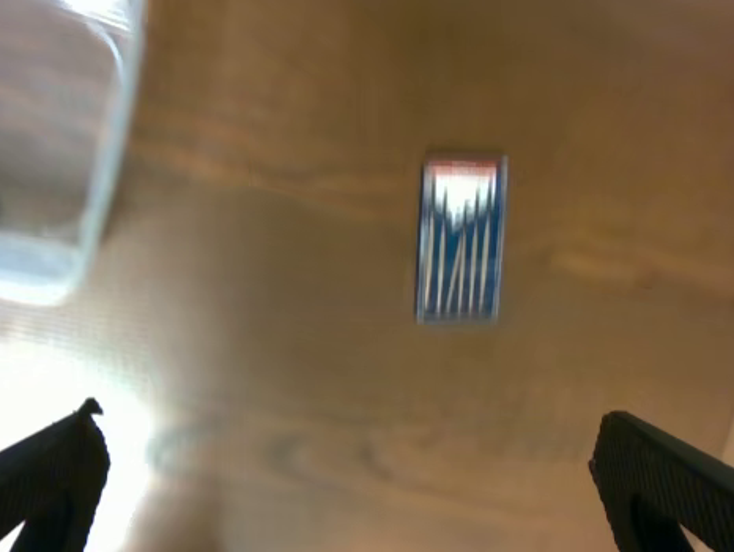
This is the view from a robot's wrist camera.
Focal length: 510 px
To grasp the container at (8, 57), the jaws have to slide left.
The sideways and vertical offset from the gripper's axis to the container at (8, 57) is 8.7 inches left and 2.3 inches up.
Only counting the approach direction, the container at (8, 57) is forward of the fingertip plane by 11.1 inches.
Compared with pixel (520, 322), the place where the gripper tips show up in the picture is lower.
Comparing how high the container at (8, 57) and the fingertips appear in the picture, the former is higher.
